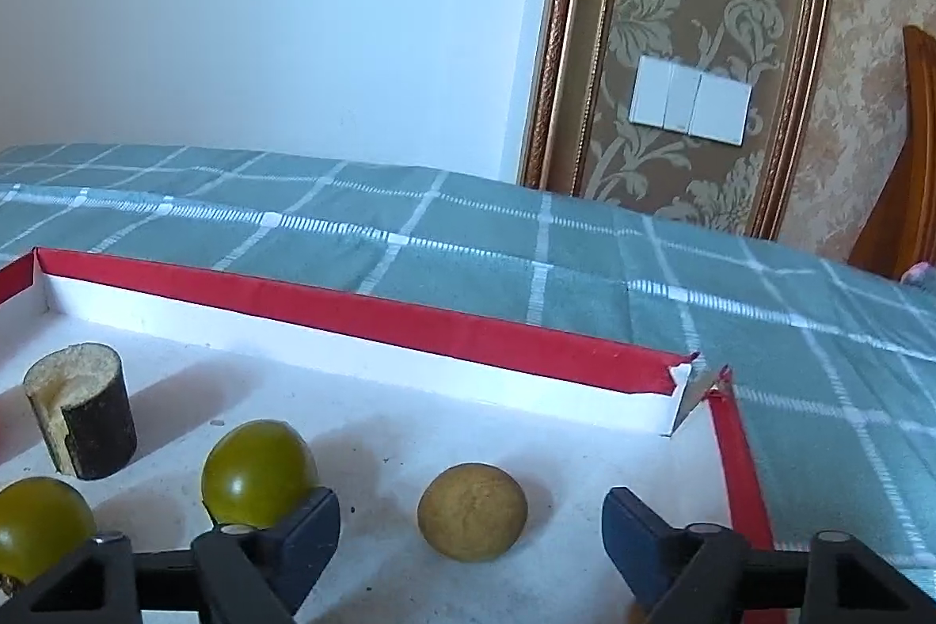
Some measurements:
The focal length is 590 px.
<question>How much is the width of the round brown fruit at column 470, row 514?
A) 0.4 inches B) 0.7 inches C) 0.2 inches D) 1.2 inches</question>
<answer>D)</answer>
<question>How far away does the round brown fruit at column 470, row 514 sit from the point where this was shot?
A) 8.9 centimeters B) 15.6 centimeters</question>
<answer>B)</answer>
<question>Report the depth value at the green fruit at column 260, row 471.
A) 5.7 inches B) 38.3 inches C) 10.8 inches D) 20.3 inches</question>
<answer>A)</answer>
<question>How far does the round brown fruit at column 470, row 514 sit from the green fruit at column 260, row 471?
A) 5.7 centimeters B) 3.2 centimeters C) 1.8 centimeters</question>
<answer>A)</answer>
